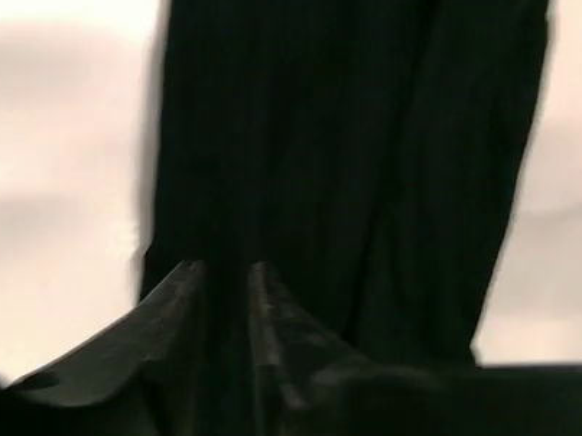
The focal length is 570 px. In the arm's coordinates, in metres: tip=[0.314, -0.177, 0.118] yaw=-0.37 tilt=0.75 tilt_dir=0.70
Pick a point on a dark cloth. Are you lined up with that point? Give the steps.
Dark cloth: at (354, 51)
Where the gripper would land if lowered vertically: (136, 195)
Gap right in the image ≈ 0.097 m
Gap up in the image ≈ 0.059 m
Image right, in the arm's axes = (cos(yaw), sin(yaw)) = (cos(-0.37), sin(-0.37)) = (0.932, -0.362)
Image up, in the arm's axes = (-sin(yaw), cos(yaw)) = (0.362, 0.932)
Move = gap right × image right + gap up × image up = 0.097 × (0.932, -0.362) + 0.059 × (0.362, 0.932) = (0.112, 0.020) m
Goal = tip + move = (0.314, -0.177) + (0.112, 0.020) = (0.426, -0.157) m
Distance to move = √(0.112² + 0.020²) = 0.114 m
Lined up (within 0.02 m)? 0.114 ≥ 0.02, so no
